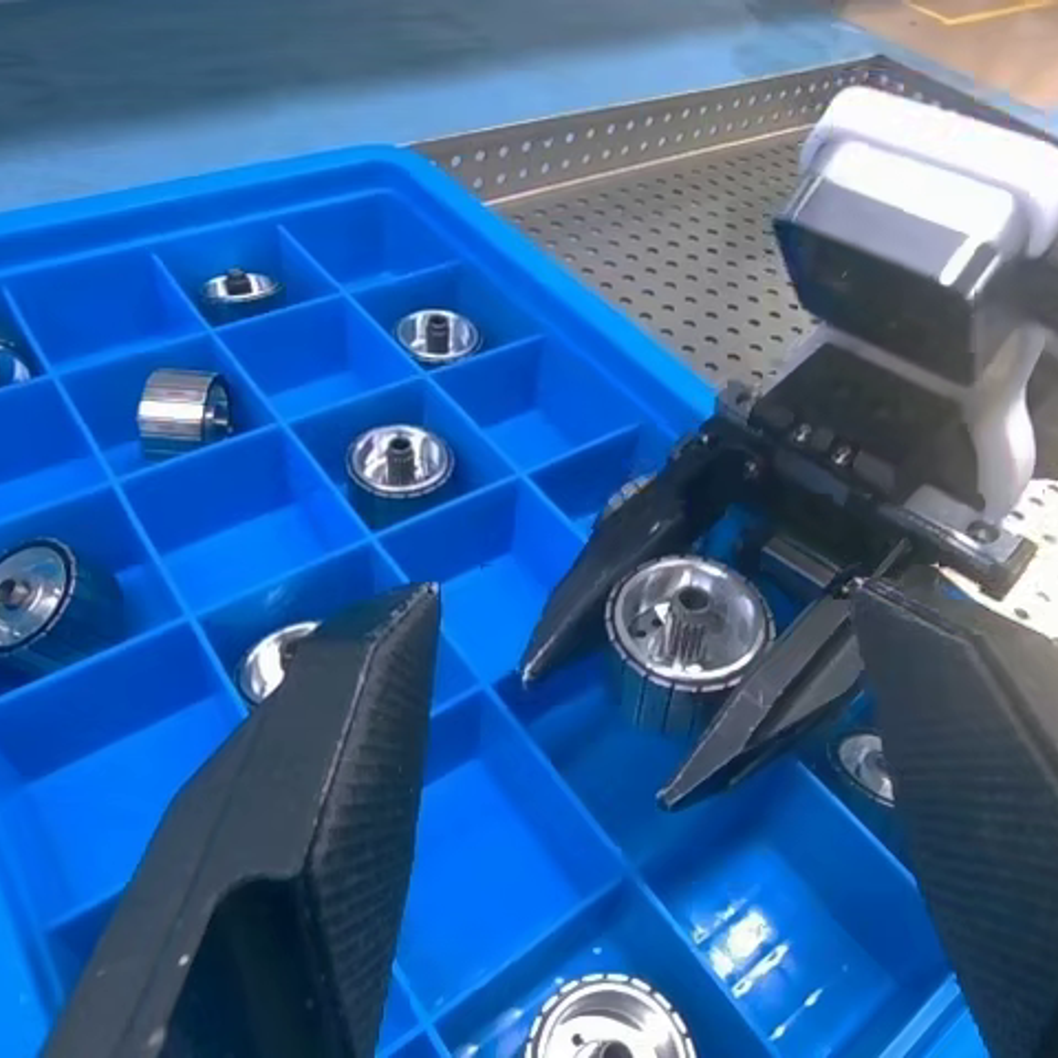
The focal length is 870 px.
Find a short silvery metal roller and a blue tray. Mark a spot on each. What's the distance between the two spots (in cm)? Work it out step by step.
Short silvery metal roller: at (691, 627), depth ~ 18.0 cm
Blue tray: at (759, 904), depth ~ 21.3 cm
Difference in the image plane ~ 7.6 cm
Depth difference = 21.3 - 18.0 = 3.3 cm
Straight-line distance = sqrt(difference in the image plane**2 + depth difference**2) = sqrt(7.6**2 + 3.3**2) = 8.3 cm
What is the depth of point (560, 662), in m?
0.19
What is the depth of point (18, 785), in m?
0.20
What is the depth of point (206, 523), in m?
0.27
